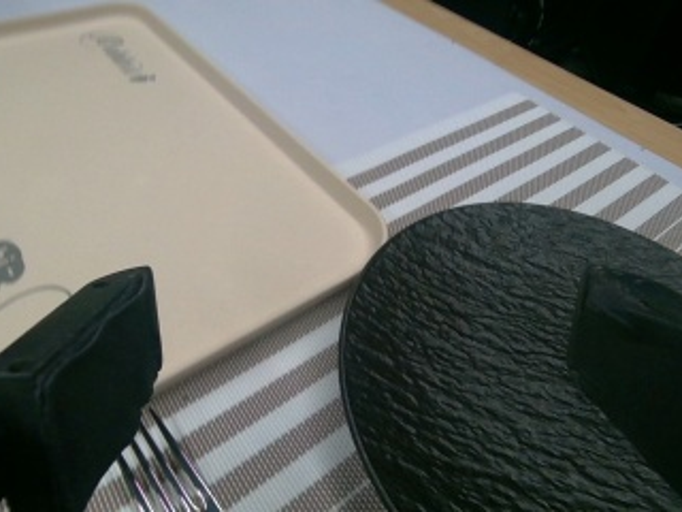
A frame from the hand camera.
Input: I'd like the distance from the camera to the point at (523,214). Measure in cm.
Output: 26.7 centimetres
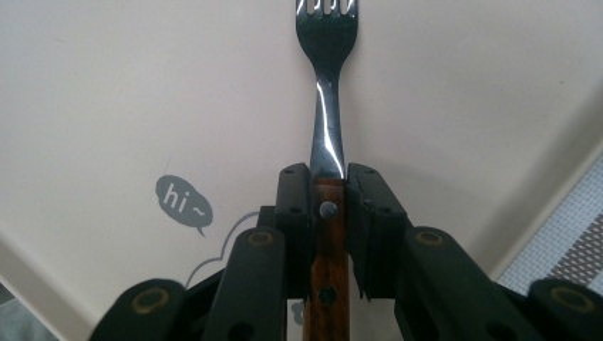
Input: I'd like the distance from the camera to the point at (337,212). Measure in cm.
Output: 9.0 centimetres
